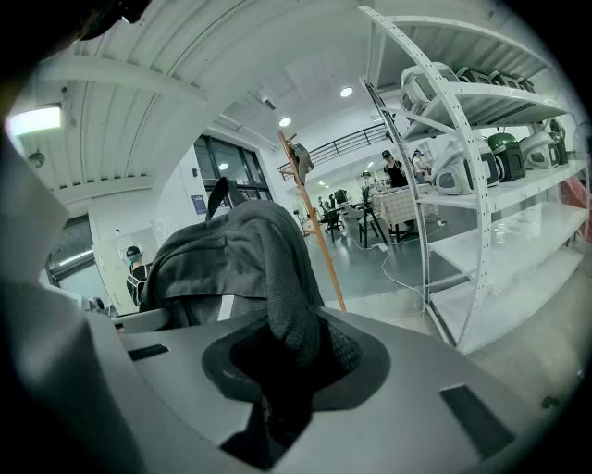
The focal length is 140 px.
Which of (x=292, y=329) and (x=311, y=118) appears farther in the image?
(x=311, y=118)

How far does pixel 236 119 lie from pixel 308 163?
5.077 metres

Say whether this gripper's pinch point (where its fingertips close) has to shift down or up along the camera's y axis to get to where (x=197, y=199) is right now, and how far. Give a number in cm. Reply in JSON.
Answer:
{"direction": "up", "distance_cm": 88.7}

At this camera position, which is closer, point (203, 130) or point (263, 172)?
point (203, 130)

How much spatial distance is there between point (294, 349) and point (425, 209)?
2141mm

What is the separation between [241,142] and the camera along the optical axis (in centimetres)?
437.4

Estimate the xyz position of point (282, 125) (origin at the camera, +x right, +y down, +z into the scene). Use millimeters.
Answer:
(-661, -4559, 4777)

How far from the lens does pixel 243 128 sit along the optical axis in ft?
13.108

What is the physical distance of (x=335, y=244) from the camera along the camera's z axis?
120.05 inches

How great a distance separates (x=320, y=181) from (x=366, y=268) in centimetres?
519.1

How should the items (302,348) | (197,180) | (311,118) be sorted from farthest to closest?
(311,118), (197,180), (302,348)

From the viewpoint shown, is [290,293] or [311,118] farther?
[311,118]

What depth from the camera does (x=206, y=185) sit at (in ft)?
10.093

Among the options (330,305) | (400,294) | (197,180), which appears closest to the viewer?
(400,294)

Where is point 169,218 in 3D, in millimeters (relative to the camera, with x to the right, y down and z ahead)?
(-2333, -339, 1991)

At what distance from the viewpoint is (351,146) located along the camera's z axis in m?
4.971

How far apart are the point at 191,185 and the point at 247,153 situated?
134.85 inches

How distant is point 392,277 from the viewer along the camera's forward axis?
1226 mm

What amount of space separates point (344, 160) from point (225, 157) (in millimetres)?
4555

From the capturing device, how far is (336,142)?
508.3 centimetres

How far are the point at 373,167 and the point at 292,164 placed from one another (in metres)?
5.806

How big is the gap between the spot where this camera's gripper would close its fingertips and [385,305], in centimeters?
130.5

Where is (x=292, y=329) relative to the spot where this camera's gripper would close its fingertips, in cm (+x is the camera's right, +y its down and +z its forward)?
(0.3, 0.4, -2.8)

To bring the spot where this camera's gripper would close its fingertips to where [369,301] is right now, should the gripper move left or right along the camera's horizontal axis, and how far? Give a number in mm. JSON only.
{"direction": "right", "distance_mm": 643}

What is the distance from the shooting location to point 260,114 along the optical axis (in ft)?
12.650

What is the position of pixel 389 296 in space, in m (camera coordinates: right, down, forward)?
(0.792, 0.514, 1.043)

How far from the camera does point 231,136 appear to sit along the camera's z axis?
387.3cm
